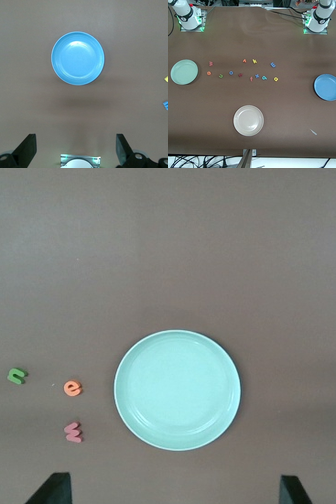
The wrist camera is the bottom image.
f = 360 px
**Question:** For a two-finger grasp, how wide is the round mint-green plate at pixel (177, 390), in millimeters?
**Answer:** 200 mm.

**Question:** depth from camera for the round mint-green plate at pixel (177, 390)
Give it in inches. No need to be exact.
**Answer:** 23 in.

